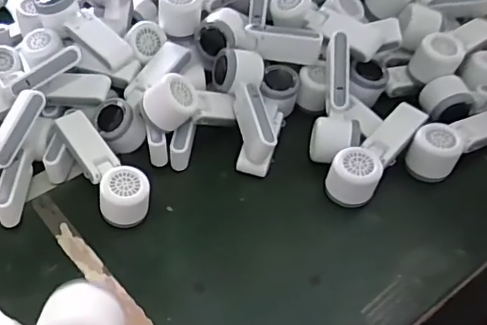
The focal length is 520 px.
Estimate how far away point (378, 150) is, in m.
0.636
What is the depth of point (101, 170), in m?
0.622
